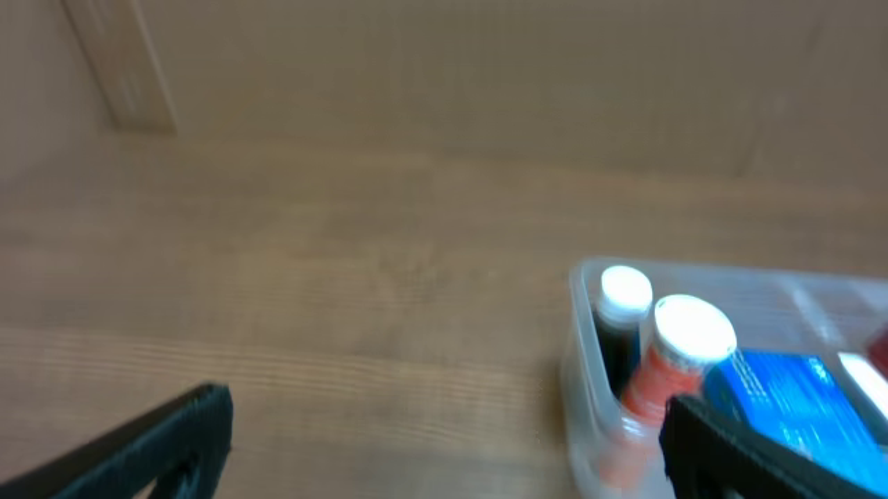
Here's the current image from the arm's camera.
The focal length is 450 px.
The white cap at (x=627, y=293) is located 19.0 cm from the end effector's fingertips.
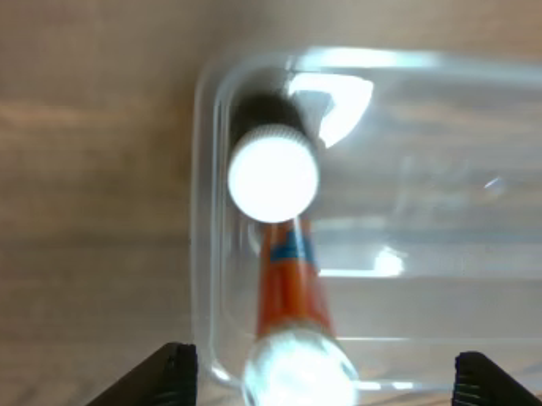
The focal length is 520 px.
The white cap at (x=274, y=161) is located 8.2 cm from the end effector's fingertips.
